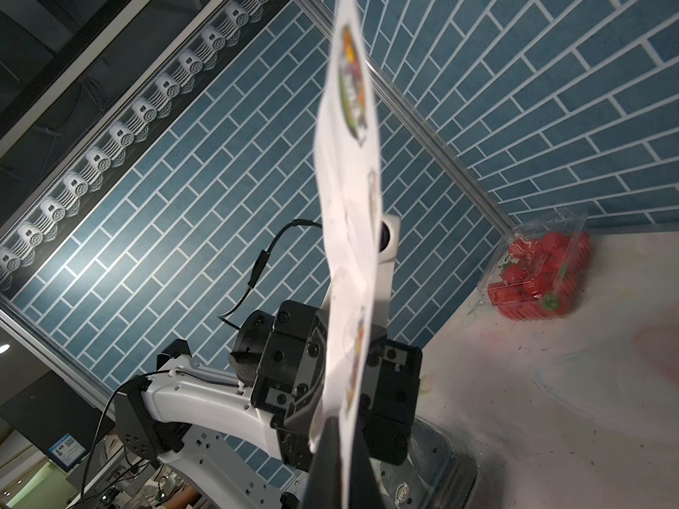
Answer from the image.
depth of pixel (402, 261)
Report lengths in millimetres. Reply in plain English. The depth is 775 mm.
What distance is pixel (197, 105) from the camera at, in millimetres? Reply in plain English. Roughly 696 mm from the viewpoint.
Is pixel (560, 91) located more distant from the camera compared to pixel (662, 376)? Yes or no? Yes.
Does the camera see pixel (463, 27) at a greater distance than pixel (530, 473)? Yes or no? Yes.
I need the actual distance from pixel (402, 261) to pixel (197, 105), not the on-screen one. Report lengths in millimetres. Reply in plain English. It's about 628 mm.
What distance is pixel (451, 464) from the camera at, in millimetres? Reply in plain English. About 345 mm.
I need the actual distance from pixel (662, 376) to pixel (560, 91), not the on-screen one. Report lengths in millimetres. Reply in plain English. About 387 mm, straight-line.
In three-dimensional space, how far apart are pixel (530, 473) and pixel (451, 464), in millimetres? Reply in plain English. Best guess: 98 mm.
